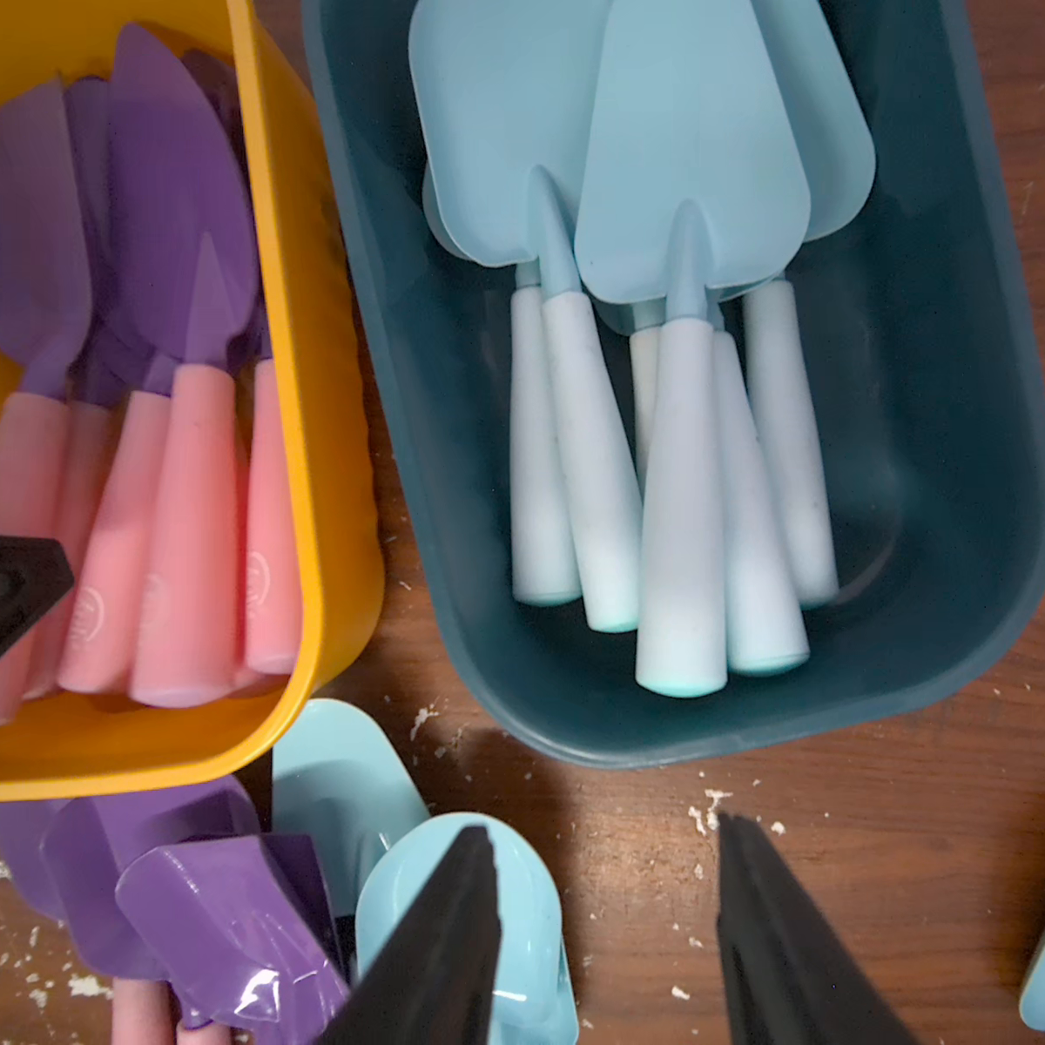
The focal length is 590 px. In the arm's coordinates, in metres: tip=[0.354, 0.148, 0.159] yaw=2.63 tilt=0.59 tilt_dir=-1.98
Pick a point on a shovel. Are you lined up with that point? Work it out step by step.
Shovel: pixel (5, 154)
Going straight down, the gripper lands at: (590, 752)
Gap right in the image ≈ -0.222 m
Gap up in the image ≈ 0.194 m
Image right, in the arm's axes = (cos(yaw), sin(yaw)) = (cos(2.63), sin(2.63)) = (-0.872, 0.490)
Image up, in the arm's axes = (-sin(yaw), cos(yaw)) = (-0.490, -0.872)
Move = gap right × image right + gap up × image up = -0.222 × (-0.872, 0.490) + 0.194 × (-0.490, -0.872) = (0.099, -0.278) m
Goal = tip + move = (0.354, 0.148) + (0.099, -0.278) = (0.453, -0.130) m
Length of the move = √(0.099² + (-0.278)²) = 0.295 m
Lined up (within 0.02 m)? 0.295 ≥ 0.02, so no
